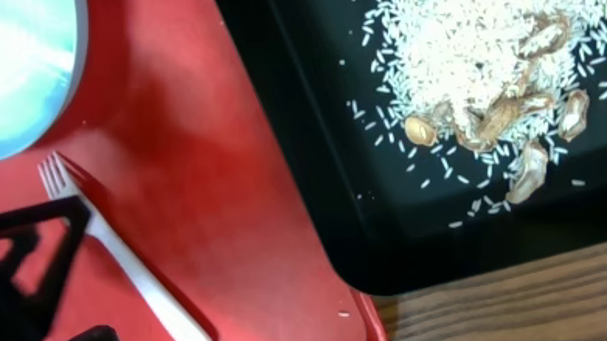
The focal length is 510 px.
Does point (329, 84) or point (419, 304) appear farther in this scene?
point (419, 304)

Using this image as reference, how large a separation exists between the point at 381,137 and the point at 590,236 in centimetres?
11.0

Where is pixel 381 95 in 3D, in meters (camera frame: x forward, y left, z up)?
(0.250, -0.040, 0.038)

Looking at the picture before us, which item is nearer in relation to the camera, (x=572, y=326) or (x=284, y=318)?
(x=572, y=326)

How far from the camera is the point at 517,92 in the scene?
22.1 centimetres

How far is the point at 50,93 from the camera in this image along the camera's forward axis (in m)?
0.305

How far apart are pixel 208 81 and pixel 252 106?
2.7cm

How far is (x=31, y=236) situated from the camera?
292 mm

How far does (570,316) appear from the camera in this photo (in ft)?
0.841

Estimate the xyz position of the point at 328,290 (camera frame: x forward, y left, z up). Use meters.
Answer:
(0.295, -0.015, -0.070)

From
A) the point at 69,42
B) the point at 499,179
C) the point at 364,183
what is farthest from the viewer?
the point at 69,42

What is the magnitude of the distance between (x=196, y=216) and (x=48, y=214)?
7.5cm

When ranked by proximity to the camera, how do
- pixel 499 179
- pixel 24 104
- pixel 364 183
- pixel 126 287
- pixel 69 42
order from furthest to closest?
1. pixel 126 287
2. pixel 24 104
3. pixel 69 42
4. pixel 364 183
5. pixel 499 179

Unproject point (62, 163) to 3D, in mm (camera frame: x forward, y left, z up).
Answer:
(323, 144, 4)

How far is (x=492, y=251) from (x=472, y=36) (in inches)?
4.08

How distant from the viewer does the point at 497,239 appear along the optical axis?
9.59 inches

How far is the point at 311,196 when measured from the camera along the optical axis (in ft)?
0.806

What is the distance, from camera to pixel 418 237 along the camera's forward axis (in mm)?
268

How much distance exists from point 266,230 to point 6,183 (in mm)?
176

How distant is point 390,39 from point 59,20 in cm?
18.2

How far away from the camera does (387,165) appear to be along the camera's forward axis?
0.855ft

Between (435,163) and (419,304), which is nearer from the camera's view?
(435,163)

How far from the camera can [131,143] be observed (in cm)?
30.6
